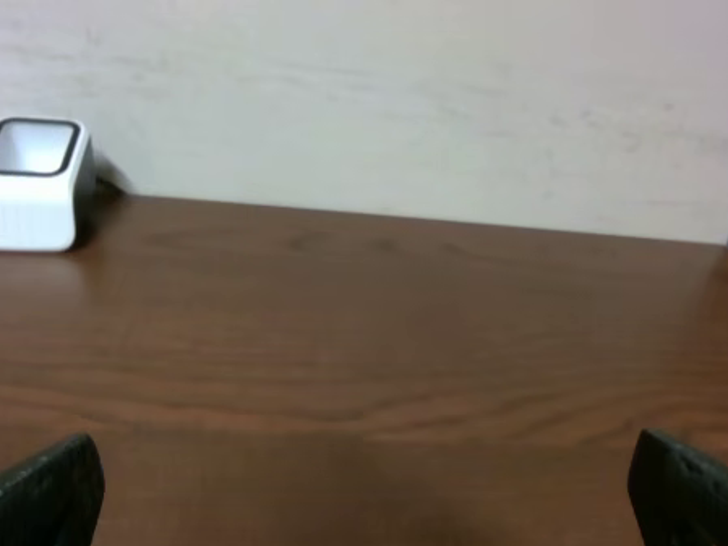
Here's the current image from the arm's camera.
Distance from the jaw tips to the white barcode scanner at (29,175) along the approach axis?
13.9 inches
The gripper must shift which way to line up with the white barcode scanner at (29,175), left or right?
left
